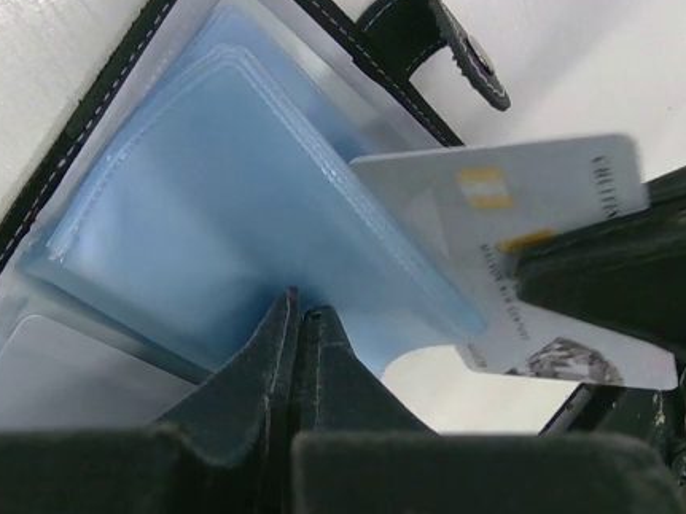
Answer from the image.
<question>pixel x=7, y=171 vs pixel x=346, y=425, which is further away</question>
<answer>pixel x=7, y=171</answer>
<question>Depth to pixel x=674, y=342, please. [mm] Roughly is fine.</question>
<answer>122</answer>
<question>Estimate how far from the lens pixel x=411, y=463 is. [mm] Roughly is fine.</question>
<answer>33</answer>
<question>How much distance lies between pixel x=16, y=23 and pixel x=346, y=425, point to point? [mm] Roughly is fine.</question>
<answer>92</answer>
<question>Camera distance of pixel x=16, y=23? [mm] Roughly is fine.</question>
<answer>110</answer>
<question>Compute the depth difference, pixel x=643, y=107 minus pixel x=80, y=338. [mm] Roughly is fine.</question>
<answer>110</answer>
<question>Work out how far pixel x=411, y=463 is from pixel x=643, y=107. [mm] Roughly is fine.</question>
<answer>236</answer>
